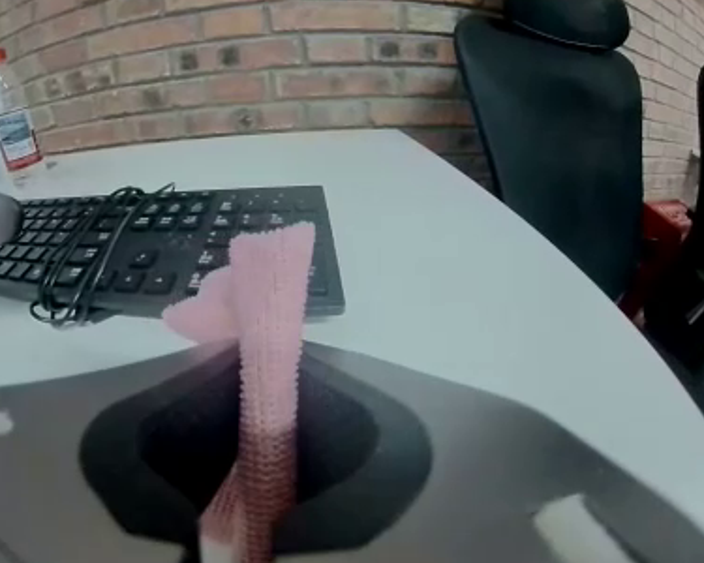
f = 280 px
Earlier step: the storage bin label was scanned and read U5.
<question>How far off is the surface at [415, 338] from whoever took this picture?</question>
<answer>About 16 cm</answer>
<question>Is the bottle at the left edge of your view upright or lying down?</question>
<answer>Upright</answer>
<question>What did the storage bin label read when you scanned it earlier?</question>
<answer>The storage bin label read U5.</answer>
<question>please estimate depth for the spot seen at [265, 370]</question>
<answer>About 9 cm</answer>
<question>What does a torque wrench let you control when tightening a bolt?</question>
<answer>The amount of torque applied</answer>
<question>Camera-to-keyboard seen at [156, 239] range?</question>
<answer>About 15 cm</answer>
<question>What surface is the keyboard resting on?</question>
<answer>A white tabletop</answer>
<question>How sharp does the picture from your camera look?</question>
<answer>The picture is somewhat soft, with fine details slightly blurred.</answer>
